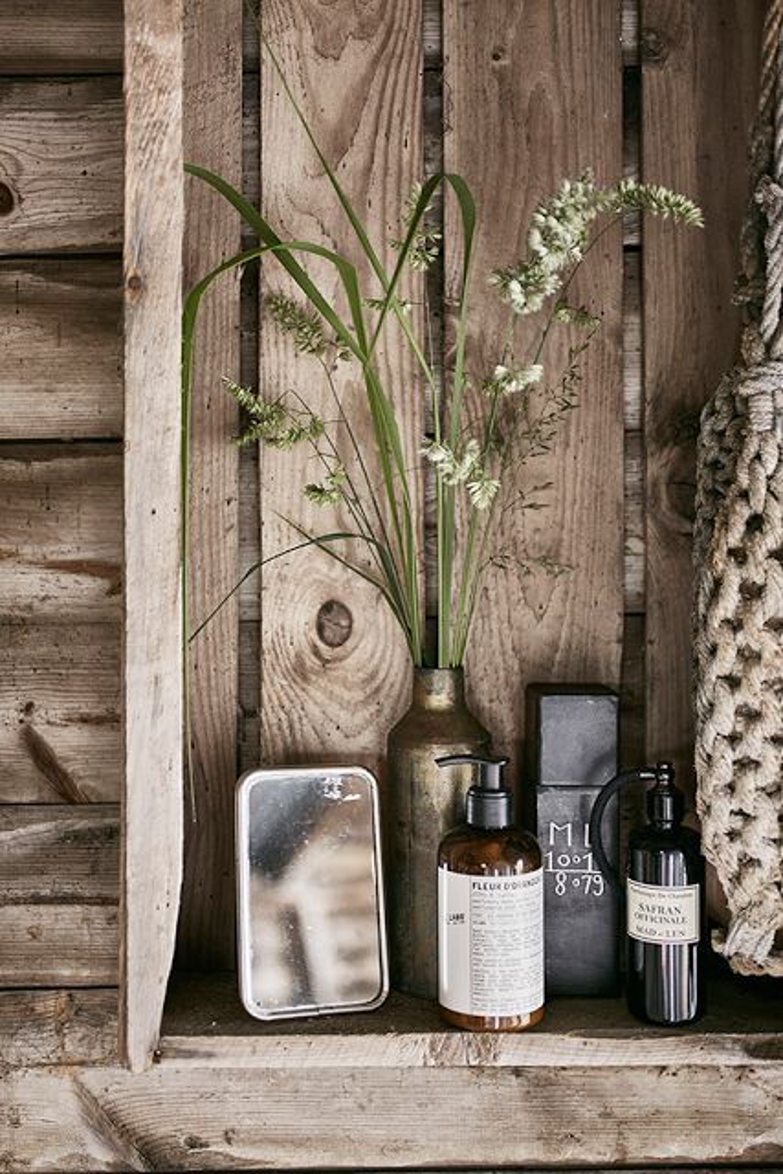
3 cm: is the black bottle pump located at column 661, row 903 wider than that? yes
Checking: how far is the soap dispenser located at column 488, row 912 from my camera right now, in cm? The depth is 83.6 cm.
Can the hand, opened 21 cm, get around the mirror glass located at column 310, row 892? yes
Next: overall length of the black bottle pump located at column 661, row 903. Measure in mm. Approximately 171 mm.
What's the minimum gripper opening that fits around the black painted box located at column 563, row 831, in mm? roughly 59 mm
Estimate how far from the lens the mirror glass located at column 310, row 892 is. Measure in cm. Looks like 89.8 cm.
